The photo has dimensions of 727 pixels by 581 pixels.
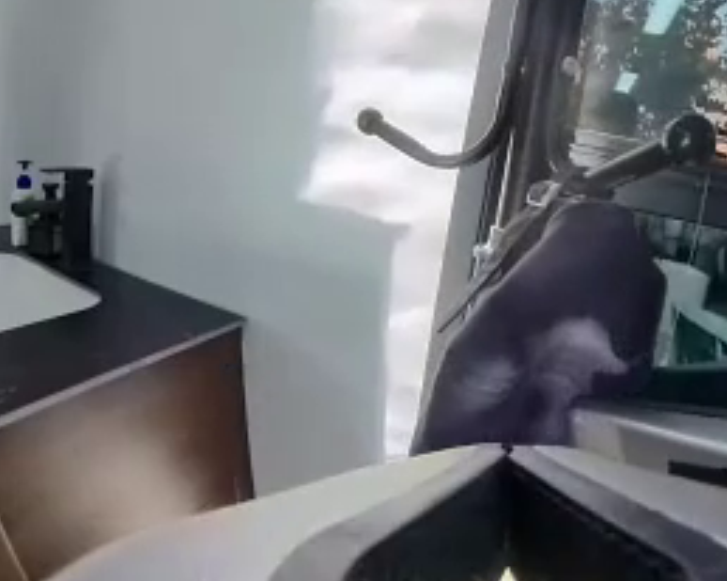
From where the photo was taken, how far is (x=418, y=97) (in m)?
0.50

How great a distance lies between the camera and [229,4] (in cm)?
60.7

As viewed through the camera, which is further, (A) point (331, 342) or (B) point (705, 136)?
(A) point (331, 342)

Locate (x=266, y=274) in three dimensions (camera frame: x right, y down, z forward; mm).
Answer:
(-144, -22, 653)

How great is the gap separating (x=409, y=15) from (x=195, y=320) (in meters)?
0.52

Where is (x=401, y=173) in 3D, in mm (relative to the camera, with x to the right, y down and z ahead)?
(45, -149, 533)

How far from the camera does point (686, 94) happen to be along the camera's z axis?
0.57 meters

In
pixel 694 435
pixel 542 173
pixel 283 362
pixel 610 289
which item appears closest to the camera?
pixel 694 435

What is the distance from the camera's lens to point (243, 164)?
2.089 ft

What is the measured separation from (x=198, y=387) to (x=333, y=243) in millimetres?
278

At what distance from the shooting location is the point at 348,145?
55.8 cm

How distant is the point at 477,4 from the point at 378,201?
28.4 cm

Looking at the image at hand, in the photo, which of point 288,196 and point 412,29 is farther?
point 288,196

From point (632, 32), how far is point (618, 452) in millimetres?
812

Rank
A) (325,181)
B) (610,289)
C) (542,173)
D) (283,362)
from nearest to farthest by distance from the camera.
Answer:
(610,289) → (542,173) → (325,181) → (283,362)

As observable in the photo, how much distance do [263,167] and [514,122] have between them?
1.492ft

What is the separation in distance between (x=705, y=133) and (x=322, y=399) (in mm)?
615

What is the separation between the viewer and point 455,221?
51.7 centimetres

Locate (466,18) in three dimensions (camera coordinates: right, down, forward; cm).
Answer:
(11.2, -34.0, 45.7)

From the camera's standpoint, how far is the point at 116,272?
0.79 meters

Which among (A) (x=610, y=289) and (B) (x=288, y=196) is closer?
(A) (x=610, y=289)

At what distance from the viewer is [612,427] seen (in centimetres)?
12.1

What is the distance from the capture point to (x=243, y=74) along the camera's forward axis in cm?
61.3
